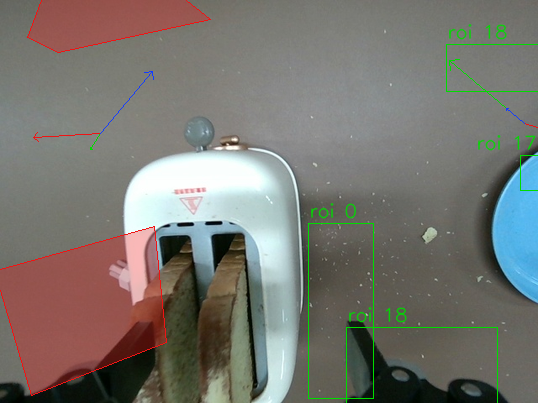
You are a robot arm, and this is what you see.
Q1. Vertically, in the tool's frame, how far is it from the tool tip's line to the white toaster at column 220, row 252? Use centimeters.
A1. Around 1.5 cm up, I think.

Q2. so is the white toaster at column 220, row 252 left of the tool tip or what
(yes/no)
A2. Yes.

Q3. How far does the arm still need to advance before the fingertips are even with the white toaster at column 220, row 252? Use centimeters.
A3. Approximately 9.8 cm.

